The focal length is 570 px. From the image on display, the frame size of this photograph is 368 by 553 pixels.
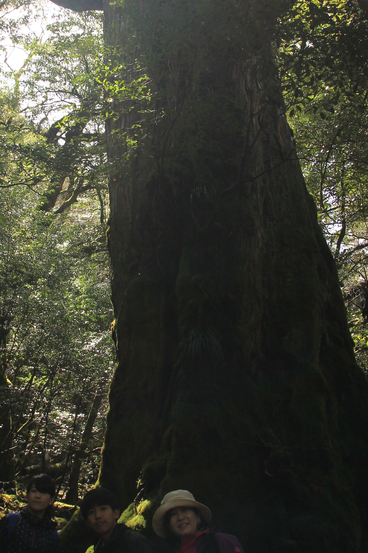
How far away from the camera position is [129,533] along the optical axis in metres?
2.97

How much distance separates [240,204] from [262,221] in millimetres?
330

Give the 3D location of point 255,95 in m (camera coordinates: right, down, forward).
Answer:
(0.71, -1.81, 5.58)

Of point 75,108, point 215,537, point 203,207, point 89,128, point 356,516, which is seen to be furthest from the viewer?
point 89,128

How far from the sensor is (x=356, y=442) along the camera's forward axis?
5.03m

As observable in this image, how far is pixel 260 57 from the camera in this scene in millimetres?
4402

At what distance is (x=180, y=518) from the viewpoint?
292 cm

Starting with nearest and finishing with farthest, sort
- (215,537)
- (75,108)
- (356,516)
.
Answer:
1. (215,537)
2. (356,516)
3. (75,108)

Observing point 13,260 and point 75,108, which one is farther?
point 13,260

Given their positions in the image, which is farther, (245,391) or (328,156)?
(328,156)

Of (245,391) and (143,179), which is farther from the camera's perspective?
(143,179)

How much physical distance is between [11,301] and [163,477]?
26.6ft

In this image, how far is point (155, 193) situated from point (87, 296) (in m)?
7.75

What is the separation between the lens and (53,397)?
12605 millimetres

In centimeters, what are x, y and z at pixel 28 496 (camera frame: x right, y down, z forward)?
(-88, 122, 324)

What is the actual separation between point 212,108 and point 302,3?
110 cm

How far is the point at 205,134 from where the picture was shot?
5.05 meters

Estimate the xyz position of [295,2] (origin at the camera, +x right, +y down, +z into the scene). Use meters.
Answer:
(0.84, -2.08, 4.22)

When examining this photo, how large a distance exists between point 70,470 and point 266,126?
10.8 metres

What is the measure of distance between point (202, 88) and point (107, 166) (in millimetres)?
1255

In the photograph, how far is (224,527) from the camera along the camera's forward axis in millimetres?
4064

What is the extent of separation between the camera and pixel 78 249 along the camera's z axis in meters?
13.9

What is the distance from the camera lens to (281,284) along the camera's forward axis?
207 inches
